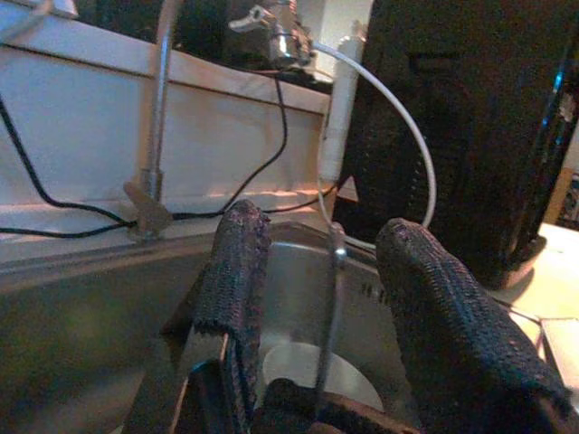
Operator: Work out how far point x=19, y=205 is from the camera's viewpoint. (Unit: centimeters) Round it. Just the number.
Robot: 40
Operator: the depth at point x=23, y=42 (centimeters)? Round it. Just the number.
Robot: 33
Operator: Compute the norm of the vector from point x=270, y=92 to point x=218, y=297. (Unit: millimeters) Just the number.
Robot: 537
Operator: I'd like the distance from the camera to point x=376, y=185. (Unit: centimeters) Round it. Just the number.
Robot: 57
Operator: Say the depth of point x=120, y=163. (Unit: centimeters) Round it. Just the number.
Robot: 46
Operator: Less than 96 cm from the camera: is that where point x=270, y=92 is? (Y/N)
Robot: Y
